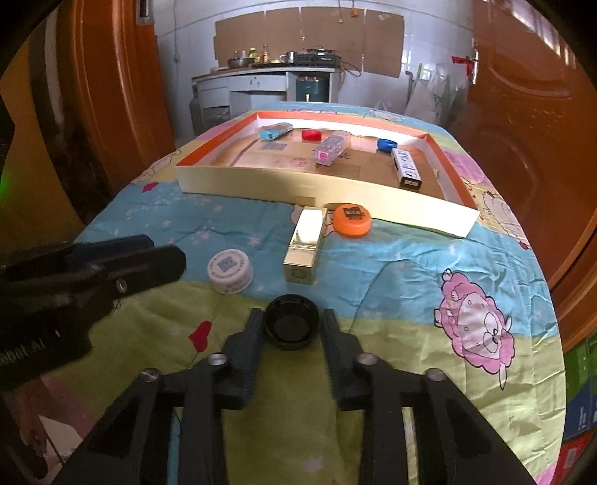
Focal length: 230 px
The vertical direction in the picture that takes the black cap at column 292, row 325 to the shallow cardboard tray at column 261, row 183 is up.
In the frame, the white cap at column 230, row 271 relative to the orange cap at column 352, row 220 is on the left.
Vertical direction in the photo, the white cap at column 230, row 271 to the shallow cardboard tray at column 261, row 183: up.
If the robot picked up the shallow cardboard tray at column 261, row 183, it would carry it to the orange cap at column 352, row 220 by moving it to the right in the frame.
versus the shallow cardboard tray at column 261, row 183, the black cap at column 292, row 325 in camera depth: closer
The orange cap at column 352, row 220 is the target; the vertical direction the black cap at column 292, row 325 needs to travel in the image is up.
Seen from the camera, the offset of the gold box at column 304, row 246 from the orange cap at column 352, row 220 is 37 millimeters to the left, 21 millimeters down and 24 millimeters back.
